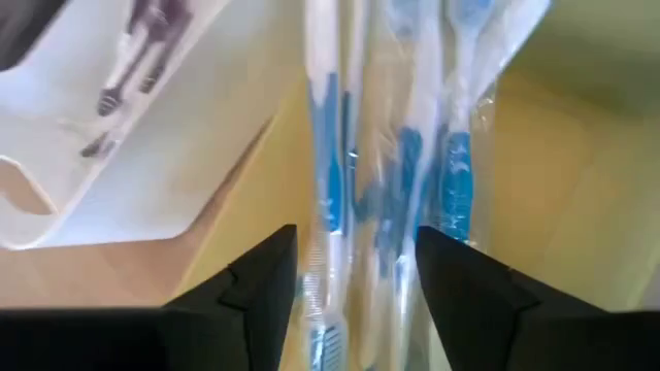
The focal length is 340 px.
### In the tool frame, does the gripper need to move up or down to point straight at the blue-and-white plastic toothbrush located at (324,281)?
down

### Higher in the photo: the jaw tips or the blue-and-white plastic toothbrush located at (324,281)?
the jaw tips

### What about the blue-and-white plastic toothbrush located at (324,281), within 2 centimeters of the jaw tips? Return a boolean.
false

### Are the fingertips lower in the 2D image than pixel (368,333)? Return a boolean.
false

